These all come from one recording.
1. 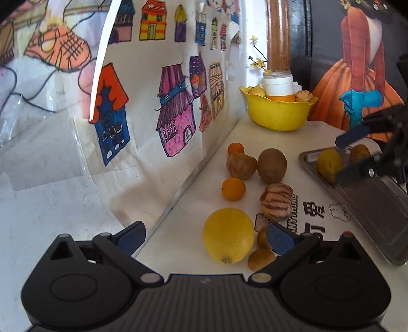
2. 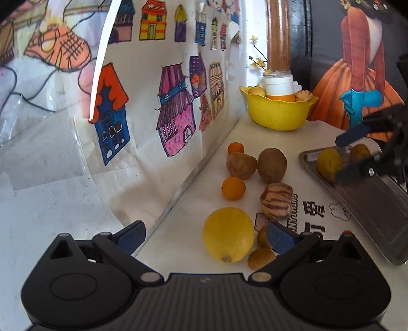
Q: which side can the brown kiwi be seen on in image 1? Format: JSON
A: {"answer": "right"}
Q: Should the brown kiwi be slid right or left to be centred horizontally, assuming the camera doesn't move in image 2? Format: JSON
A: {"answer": "left"}
